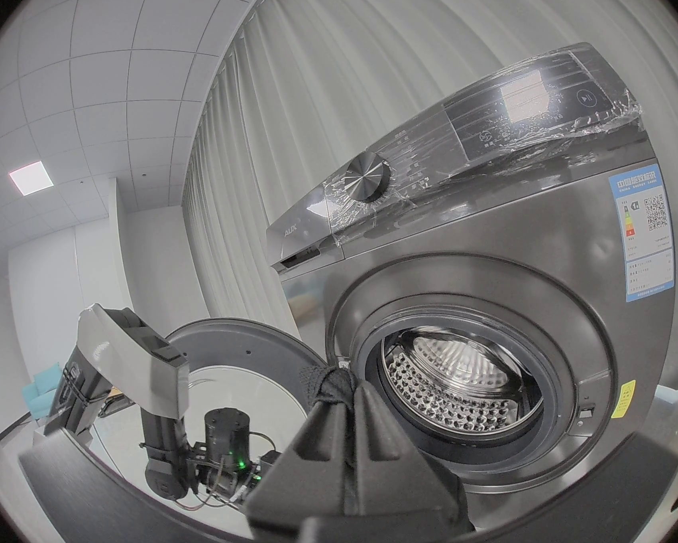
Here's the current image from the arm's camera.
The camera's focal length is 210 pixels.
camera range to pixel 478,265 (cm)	18.3
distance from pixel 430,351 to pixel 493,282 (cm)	46.6
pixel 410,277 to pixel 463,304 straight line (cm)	7.0
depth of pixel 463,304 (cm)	20.8
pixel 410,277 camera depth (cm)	24.4
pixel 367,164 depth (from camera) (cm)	22.3
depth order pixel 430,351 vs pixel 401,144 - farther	pixel 430,351
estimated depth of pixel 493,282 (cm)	17.7
